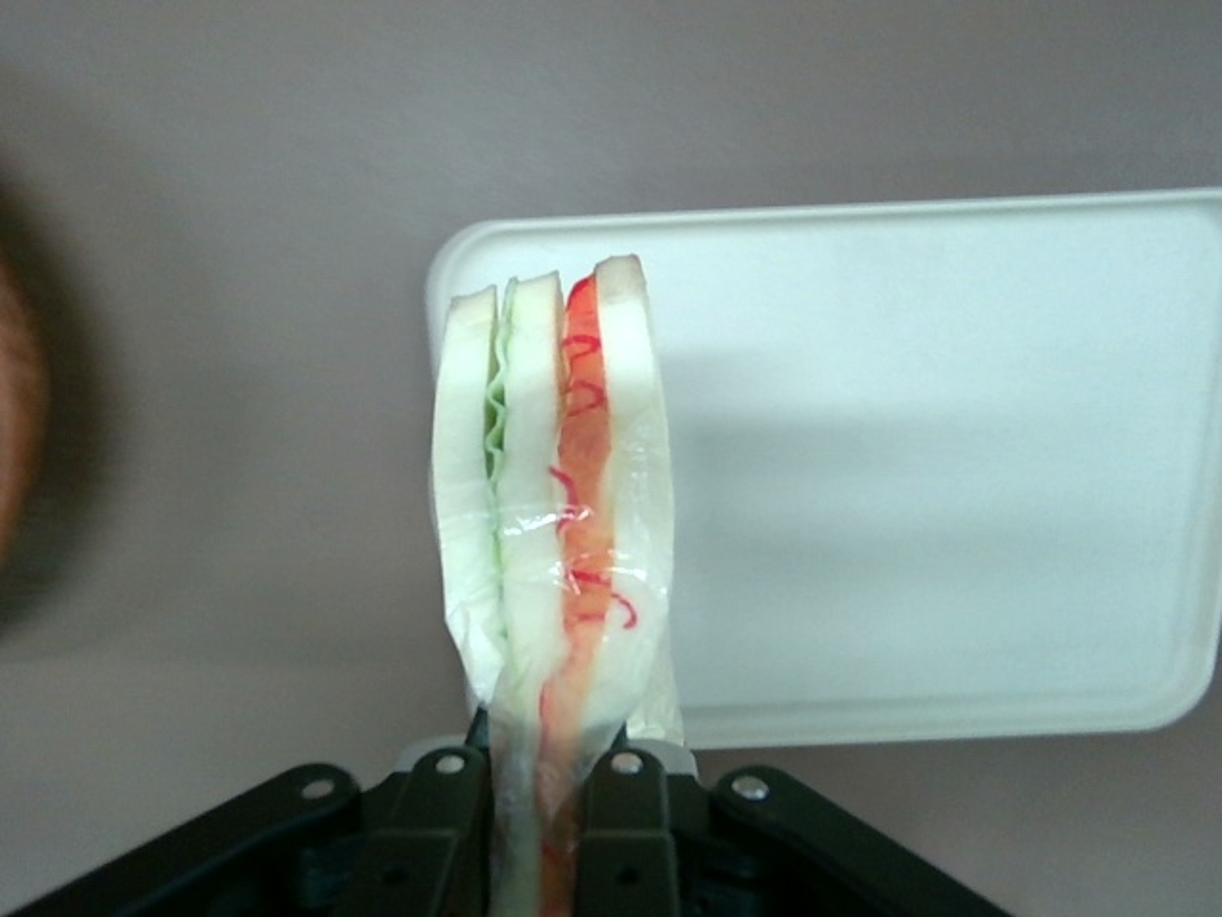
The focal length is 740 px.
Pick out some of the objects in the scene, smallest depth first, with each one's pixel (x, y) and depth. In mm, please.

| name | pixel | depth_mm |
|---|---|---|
| brown round object | [23, 383] | 308 |
| white plastic tray | [942, 469] | 358 |

